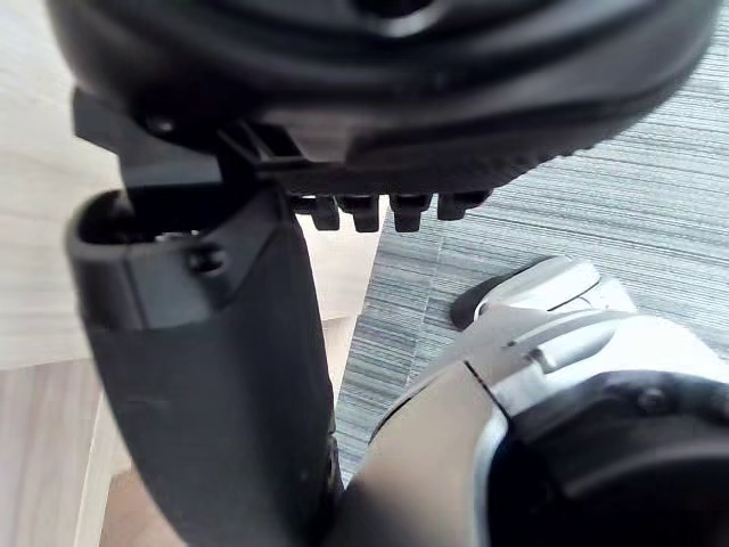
Depth comparison of the round screw at x=204, y=260 and the spot at x=428, y=384: the farther is the spot at x=428, y=384.
The spot at x=449, y=209 lies at roughly 10.4 cm from the camera.
Checking the spot at x=469, y=362 against the spot at x=710, y=308, the one with less depth is the spot at x=469, y=362.
Measured from the camera, the closer of the spot at x=42, y=295 and the spot at x=432, y=370 is the spot at x=432, y=370.
The distance from the camera to the spot at x=440, y=39 is 4.1 cm.
